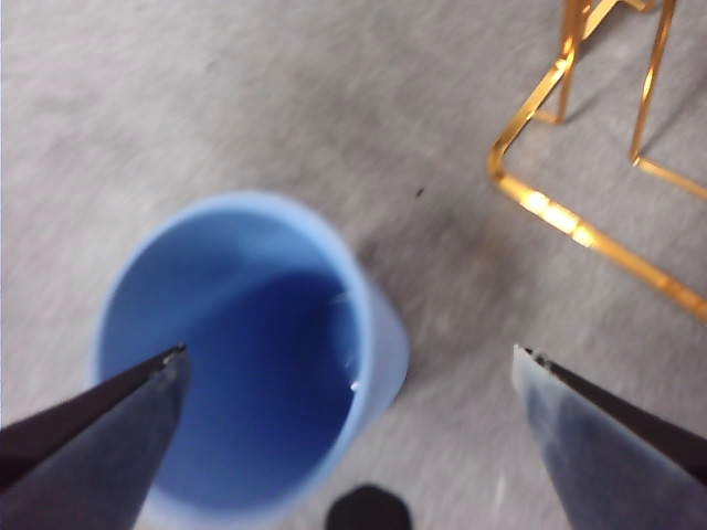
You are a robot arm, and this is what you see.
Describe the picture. A blue cup sits between two gripper fingers on a grey surface, with a gold-coloured wire frame at the upper right.
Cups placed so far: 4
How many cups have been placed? 4 cups have been placed so far.
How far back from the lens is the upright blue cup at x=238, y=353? 19.0 cm or so.
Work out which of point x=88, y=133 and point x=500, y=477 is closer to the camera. Going with point x=500, y=477.
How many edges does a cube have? Twelve edges
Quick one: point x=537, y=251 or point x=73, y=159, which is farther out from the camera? Point x=73, y=159, it's more distant.
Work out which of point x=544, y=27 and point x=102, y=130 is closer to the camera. Point x=544, y=27 sits closer.
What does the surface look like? Mottled grey, flat surface
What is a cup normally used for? Holding drinks
